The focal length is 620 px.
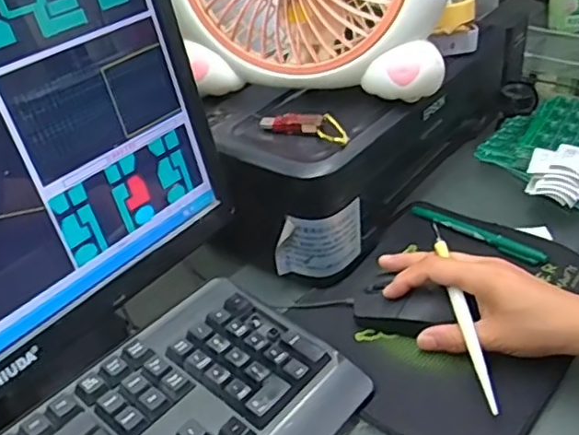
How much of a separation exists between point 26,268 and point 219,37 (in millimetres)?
262

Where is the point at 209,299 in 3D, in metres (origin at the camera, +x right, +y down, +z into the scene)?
(-0.062, 0.064, 0.489)

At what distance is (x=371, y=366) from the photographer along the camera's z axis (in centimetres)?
46.3

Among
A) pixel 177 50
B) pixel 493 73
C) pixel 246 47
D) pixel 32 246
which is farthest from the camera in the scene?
pixel 493 73

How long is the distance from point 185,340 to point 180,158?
137 mm

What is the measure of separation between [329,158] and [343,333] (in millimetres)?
140

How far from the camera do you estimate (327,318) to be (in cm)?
50.8

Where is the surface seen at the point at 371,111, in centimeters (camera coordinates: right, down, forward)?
(7.6, -9.8, 56.3)

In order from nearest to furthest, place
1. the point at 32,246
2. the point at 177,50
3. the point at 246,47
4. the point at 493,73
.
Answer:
the point at 32,246 → the point at 177,50 → the point at 246,47 → the point at 493,73

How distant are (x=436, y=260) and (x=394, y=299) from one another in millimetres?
48

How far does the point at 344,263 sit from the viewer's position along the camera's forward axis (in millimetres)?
538

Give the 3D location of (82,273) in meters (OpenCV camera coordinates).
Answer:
(-0.141, 0.038, 0.429)

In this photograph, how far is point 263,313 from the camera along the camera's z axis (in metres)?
0.48

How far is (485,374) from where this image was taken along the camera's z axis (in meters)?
0.42

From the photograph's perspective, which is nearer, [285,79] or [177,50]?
[177,50]

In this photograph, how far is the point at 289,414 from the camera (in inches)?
16.25

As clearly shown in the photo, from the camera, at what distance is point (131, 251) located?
45.2 cm

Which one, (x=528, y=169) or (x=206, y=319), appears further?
(x=528, y=169)

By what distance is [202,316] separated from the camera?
47.3 centimetres

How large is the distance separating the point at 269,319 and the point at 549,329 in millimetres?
203

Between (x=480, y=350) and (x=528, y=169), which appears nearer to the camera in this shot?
(x=480, y=350)

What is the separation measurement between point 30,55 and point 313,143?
22.2cm

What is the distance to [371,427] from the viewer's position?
42.5 centimetres
